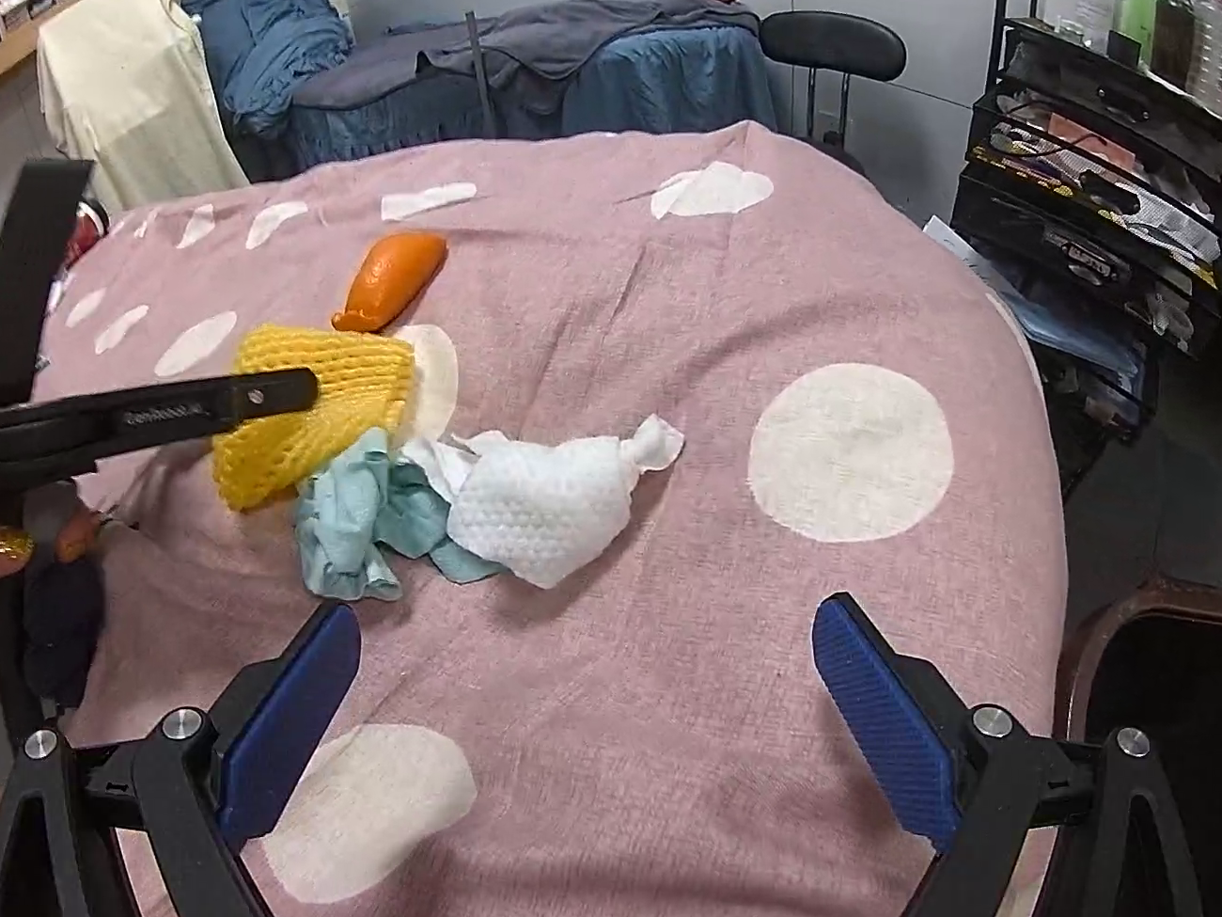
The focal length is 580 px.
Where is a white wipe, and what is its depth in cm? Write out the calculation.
Position in the image: (557, 496)
Edges: (543, 445), (557, 584)
Size in pixels = sqrt((557 - 543)^2 + (584 - 445)^2) = 140 px
True size ≈ 4.6 cm
Distance = focal length * true size / size in pixels = 580 * 4.6 / 140 = 19.1 cm
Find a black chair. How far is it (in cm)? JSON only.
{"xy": [830, 39], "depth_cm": 86.6}
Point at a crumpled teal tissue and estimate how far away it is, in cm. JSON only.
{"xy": [360, 514], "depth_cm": 19.3}
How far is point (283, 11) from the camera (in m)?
1.57
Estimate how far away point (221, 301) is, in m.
0.36
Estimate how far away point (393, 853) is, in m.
0.12
